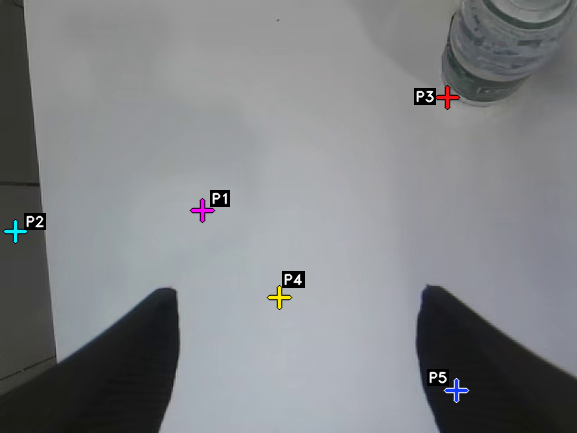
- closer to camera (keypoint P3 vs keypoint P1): Keypoint P3
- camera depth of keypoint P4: 39 centimeters
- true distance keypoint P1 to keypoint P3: 23 centimeters
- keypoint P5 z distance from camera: 10 centimeters
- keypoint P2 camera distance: 45 centimeters
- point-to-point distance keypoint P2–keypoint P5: 47 centimeters
